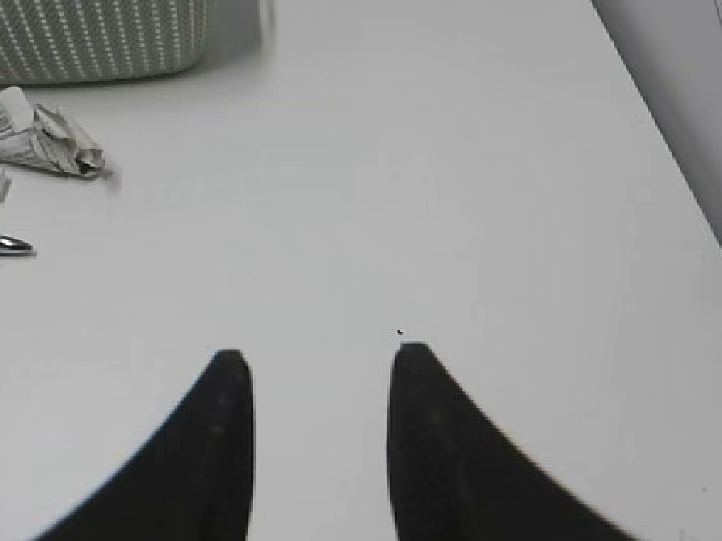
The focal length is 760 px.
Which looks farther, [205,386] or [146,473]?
[205,386]

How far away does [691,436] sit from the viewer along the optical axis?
36.6cm

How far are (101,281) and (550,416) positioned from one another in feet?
0.79

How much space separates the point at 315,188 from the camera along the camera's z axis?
1.475 feet

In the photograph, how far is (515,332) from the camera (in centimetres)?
39.5

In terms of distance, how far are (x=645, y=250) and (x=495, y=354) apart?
11.3cm

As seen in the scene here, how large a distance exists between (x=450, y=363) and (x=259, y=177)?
0.16m

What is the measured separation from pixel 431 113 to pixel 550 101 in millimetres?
80

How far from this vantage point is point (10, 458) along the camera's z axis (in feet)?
1.13

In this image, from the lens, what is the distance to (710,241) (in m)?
0.44

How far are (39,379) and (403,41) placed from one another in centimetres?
33.1

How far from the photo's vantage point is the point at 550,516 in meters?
0.08

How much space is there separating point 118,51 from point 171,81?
0.133 ft

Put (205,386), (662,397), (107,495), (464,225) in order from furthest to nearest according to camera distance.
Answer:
(464,225) → (662,397) → (205,386) → (107,495)

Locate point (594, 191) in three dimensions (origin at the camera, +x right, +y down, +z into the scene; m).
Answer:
(0.138, -0.047, 0.455)

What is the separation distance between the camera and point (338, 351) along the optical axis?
1.262 ft

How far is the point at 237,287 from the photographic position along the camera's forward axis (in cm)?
40.5

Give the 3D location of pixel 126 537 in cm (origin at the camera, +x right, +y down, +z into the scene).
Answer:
(-2.1, 2.4, 7.0)

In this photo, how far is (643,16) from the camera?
54.9 centimetres

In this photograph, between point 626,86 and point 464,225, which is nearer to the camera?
point 464,225

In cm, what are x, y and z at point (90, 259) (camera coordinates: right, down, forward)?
(-14.9, -0.6, 41.3)

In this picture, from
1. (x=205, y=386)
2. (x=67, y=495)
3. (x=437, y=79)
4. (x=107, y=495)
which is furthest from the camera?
(x=437, y=79)

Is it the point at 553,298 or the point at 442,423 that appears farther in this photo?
the point at 553,298
